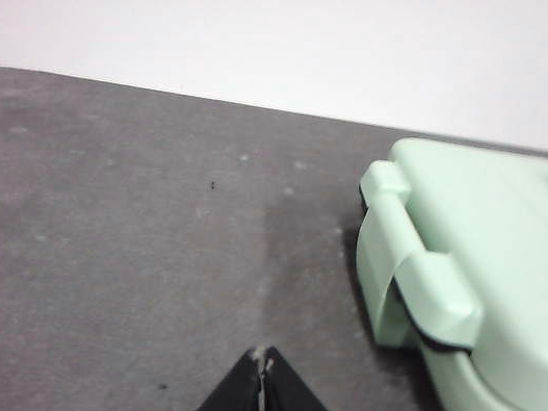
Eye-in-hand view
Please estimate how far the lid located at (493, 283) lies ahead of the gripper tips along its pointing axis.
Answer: 10.2 cm
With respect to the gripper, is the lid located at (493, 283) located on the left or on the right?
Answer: Right
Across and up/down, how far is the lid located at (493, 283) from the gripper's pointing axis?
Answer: Right: 11.0 cm; down: 2.3 cm
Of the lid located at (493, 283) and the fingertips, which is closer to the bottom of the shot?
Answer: The fingertips
